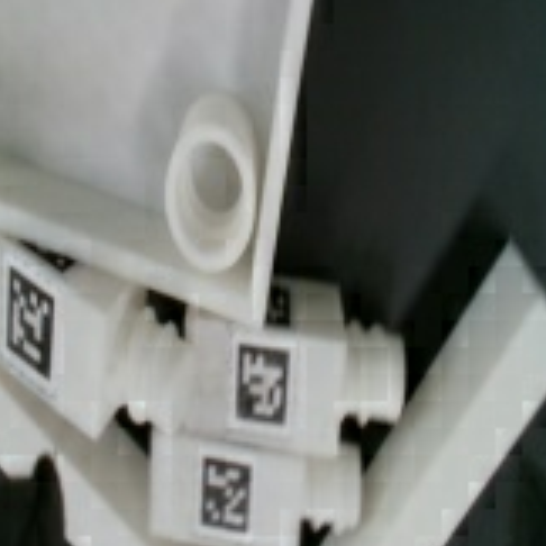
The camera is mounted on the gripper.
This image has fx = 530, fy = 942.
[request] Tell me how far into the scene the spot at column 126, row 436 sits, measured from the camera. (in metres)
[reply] around 0.251 m
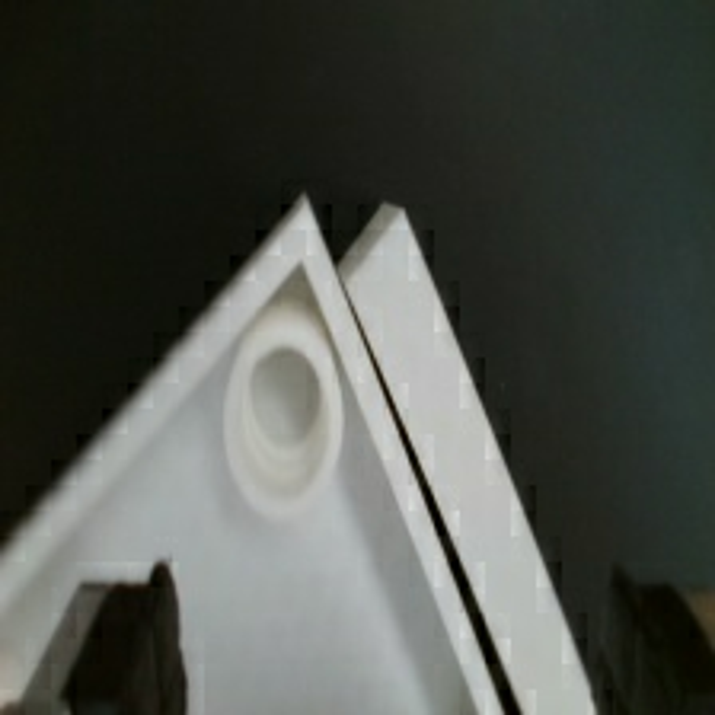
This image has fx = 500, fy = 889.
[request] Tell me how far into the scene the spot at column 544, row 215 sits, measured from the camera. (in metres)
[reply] around 0.175 m
